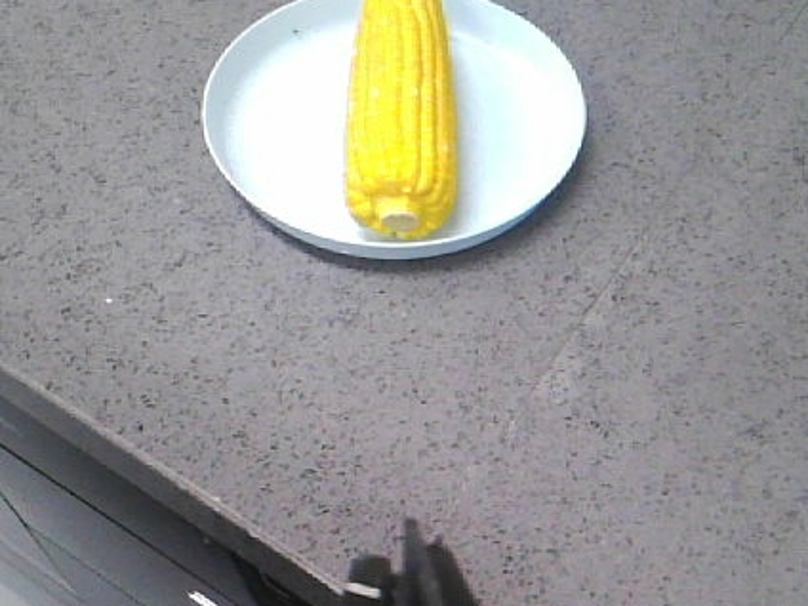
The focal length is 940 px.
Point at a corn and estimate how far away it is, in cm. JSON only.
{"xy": [403, 103], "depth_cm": 41.3}
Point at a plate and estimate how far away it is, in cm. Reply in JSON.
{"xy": [279, 80], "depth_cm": 48.4}
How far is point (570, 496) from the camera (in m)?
0.362
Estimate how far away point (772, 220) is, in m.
0.441
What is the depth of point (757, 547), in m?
0.351
